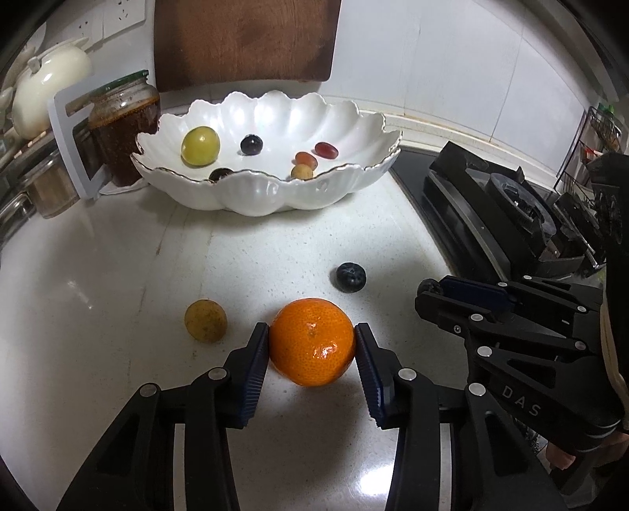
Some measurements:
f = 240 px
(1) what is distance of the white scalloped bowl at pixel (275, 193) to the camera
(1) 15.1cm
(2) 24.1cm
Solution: (1) 15.1cm
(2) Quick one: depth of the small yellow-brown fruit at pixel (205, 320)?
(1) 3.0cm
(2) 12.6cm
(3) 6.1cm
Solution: (2) 12.6cm
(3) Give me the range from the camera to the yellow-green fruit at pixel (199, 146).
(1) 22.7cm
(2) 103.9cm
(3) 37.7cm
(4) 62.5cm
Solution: (1) 22.7cm
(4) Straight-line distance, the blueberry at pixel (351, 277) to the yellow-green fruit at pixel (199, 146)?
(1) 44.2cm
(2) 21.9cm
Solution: (2) 21.9cm
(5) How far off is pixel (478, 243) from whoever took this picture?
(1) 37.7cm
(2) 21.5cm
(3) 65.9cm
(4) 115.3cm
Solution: (2) 21.5cm
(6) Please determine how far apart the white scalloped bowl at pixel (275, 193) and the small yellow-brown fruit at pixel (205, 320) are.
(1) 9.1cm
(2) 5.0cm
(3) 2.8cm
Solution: (1) 9.1cm
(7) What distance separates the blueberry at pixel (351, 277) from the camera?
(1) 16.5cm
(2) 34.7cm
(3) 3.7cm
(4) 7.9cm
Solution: (1) 16.5cm
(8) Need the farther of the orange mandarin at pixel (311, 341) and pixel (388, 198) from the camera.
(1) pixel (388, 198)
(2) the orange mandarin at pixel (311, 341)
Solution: (1) pixel (388, 198)
